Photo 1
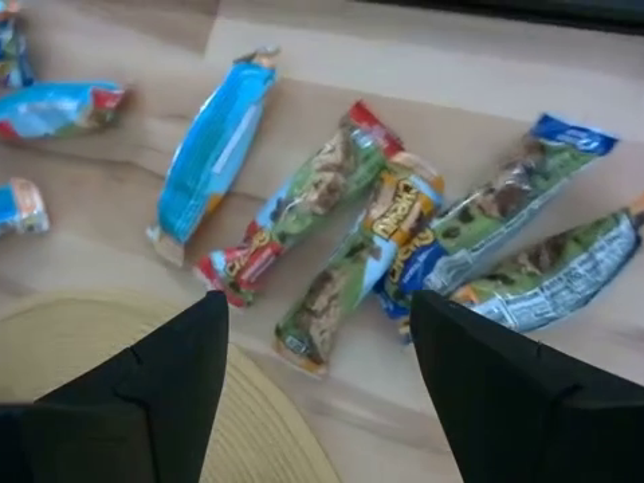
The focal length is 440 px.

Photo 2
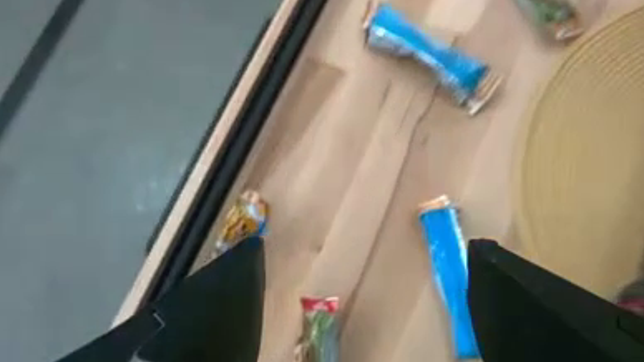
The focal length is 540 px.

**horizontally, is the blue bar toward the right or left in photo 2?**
right

